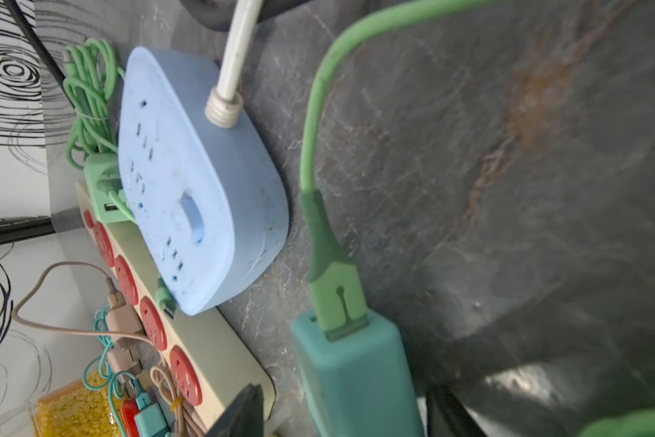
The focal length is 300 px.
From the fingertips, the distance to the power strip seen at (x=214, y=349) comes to 11.5 cm.
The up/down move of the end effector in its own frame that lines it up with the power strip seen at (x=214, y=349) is 5.1 cm down.
